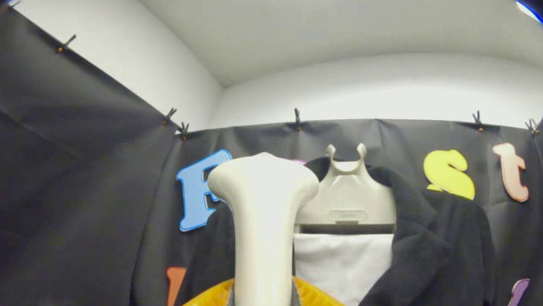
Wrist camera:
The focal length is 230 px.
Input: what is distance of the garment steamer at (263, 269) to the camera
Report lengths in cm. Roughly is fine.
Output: 10 cm
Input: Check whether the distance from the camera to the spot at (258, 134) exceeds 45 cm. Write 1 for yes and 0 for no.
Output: 1
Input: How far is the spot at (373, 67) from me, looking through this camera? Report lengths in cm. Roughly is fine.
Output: 145 cm
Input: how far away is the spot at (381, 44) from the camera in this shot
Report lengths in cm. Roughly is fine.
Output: 149 cm
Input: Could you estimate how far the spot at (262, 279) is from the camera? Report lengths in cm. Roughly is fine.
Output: 10 cm
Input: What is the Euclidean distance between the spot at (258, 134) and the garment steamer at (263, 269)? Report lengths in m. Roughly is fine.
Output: 0.92 m
